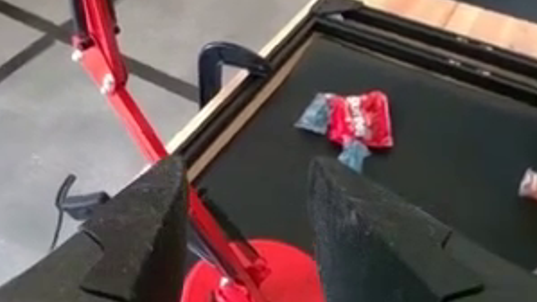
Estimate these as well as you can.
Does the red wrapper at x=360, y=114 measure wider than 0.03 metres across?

yes

